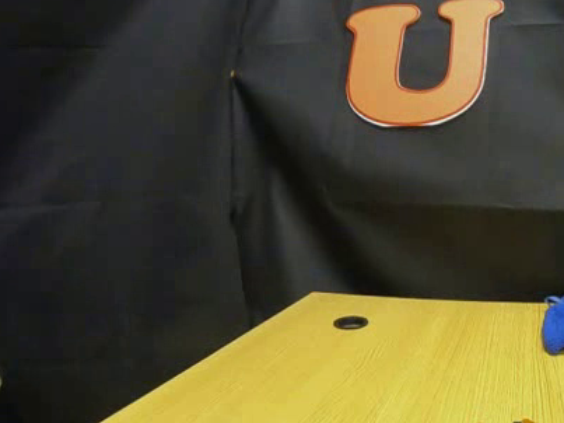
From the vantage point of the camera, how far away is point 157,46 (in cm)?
84.2

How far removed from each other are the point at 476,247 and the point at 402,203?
15.6 cm

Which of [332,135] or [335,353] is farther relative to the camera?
[332,135]

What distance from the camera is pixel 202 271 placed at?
0.918 meters

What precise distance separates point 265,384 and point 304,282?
1.520ft

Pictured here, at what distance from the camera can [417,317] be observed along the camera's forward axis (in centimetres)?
64.4

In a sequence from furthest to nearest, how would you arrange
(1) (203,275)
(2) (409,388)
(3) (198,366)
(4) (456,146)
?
(1) (203,275), (4) (456,146), (3) (198,366), (2) (409,388)

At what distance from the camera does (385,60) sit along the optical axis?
80.2 cm

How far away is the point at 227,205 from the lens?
3.165ft

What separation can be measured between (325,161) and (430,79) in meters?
0.260

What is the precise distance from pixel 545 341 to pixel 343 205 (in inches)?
18.55

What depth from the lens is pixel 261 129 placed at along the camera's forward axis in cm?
95.8

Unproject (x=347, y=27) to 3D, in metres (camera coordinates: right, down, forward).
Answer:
(0.098, -0.429, 0.864)

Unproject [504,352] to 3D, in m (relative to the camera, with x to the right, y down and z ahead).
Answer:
(0.259, 0.198, 0.468)

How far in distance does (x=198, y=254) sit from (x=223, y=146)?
25.3 cm

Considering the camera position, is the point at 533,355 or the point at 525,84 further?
the point at 525,84

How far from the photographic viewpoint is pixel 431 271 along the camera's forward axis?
74.4 cm

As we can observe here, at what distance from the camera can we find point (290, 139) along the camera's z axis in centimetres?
90.4

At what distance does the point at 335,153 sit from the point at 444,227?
26.5 centimetres

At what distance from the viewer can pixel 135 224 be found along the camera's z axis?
2.725 feet

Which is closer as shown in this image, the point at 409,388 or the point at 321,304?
the point at 409,388

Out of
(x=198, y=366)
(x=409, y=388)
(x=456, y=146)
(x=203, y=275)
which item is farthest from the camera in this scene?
(x=203, y=275)

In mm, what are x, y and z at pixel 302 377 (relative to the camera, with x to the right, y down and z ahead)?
(11, 208, 483)
